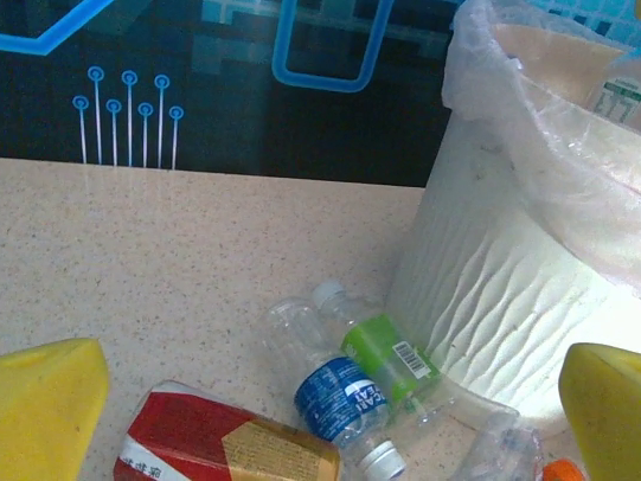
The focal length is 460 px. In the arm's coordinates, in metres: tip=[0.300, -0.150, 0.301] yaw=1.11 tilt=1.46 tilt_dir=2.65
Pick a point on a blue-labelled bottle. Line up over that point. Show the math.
Blue-labelled bottle: at (331, 391)
Going straight down, the gripper lands: below the picture
Error right in the picture ≈ 0.059 m
Error up in the picture ≈ 0.150 m
Picture right, in the arm's axes = (cos(yaw), sin(yaw)) = (cos(1.11), sin(1.11)) = (0.445, 0.896)
Picture up, in the arm's axes = (-sin(yaw), cos(yaw)) = (-0.896, 0.445)
Move = error right × picture right + error up × picture up = 0.059 × (0.445, 0.896) + 0.150 × (-0.896, 0.445) = (-0.108, 0.120) m
Goal = tip + move = (0.300, -0.150) + (-0.108, 0.120) = (0.192, -0.030) m
Distance to move = √((-0.108)² + 0.120²) = 0.161 m
Lined up to begin with (within 0.02 m)? 0.161 ≥ 0.02, so no
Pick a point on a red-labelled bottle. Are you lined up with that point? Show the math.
Red-labelled bottle: at (225, 440)
Going straight down, the gripper lands: below the picture
Error right in the picture ≈ -0.012 m
Error up in the picture ≈ 0.100 m
Picture right, in the arm's axes = (cos(yaw), sin(yaw)) = (cos(1.11), sin(1.11)) = (0.445, 0.896)
Picture up, in the arm's axes = (-sin(yaw), cos(yaw)) = (-0.896, 0.445)
Move = error right × picture right + error up × picture up = -0.012 × (0.445, 0.896) + 0.100 × (-0.896, 0.445) = (-0.095, 0.034) m
Goal = tip + move = (0.300, -0.150) + (-0.095, 0.034) = (0.205, -0.116) m
Distance to move = √((-0.095)² + 0.034²) = 0.101 m
Lined up (within 0.02 m)? 0.101 ≥ 0.02, so no
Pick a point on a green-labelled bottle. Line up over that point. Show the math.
Green-labelled bottle: at (386, 351)
Going straight down, the gripper lands: below the picture
Error right in the picture ≈ 0.108 m
Error up in the picture ≈ 0.196 m
Picture right, in the arm's axes = (cos(yaw), sin(yaw)) = (cos(1.11), sin(1.11)) = (0.445, 0.896)
Picture up, in the arm's axes = (-sin(yaw), cos(yaw)) = (-0.896, 0.445)
Move = error right × picture right + error up × picture up = 0.108 × (0.445, 0.896) + 0.196 × (-0.896, 0.445) = (-0.128, 0.184) m
Goal = tip + move = (0.300, -0.150) + (-0.128, 0.184) = (0.172, 0.034) m
Distance to move = √((-0.128)² + 0.184²) = 0.224 m
Lined up to begin with (within 0.02 m)? 0.224 ≥ 0.02, so no
